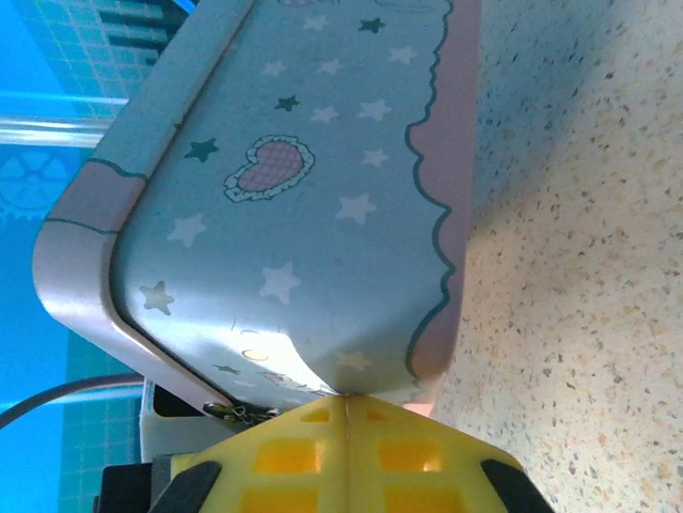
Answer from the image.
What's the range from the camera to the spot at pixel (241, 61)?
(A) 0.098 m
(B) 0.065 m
(A) 0.098 m
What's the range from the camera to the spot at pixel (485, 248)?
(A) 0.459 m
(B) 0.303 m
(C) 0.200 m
(C) 0.200 m
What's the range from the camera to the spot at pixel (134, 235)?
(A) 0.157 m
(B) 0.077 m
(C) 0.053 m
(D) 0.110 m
(B) 0.077 m
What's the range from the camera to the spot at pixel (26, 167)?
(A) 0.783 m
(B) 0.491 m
(A) 0.783 m
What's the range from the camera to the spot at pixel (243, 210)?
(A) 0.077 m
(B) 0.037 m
(A) 0.077 m
